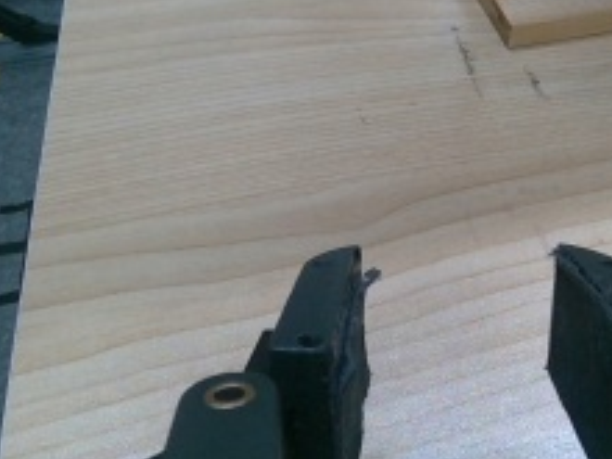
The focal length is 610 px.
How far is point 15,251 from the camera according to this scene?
106.9cm

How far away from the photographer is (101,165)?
214 millimetres

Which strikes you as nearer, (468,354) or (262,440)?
(262,440)

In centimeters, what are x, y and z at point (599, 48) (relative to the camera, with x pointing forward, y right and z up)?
(22.0, 11.2, 6.9)

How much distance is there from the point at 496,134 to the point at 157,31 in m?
0.144

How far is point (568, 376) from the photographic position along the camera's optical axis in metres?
0.089

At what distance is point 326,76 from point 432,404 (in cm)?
13.2

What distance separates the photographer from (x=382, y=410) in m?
0.147

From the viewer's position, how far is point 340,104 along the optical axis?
218 mm

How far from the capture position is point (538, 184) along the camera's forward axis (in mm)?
184

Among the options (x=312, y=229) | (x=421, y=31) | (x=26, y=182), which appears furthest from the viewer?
(x=26, y=182)

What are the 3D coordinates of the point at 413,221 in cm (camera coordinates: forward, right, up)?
(18.2, 3.3, 0.2)

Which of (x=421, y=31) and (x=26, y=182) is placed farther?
(x=26, y=182)

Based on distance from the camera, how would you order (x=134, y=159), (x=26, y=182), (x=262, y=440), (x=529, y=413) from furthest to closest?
1. (x=26, y=182)
2. (x=134, y=159)
3. (x=529, y=413)
4. (x=262, y=440)

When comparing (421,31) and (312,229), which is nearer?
(312,229)

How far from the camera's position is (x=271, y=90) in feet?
0.746

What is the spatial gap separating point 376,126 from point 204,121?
61 mm

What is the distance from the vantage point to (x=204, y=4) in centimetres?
26.6

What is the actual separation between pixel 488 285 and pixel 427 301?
18 millimetres

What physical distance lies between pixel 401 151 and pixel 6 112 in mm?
1272

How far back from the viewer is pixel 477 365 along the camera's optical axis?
0.493 feet

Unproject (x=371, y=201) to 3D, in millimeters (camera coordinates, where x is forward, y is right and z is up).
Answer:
(189, 21, 9)

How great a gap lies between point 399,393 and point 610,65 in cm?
15.1
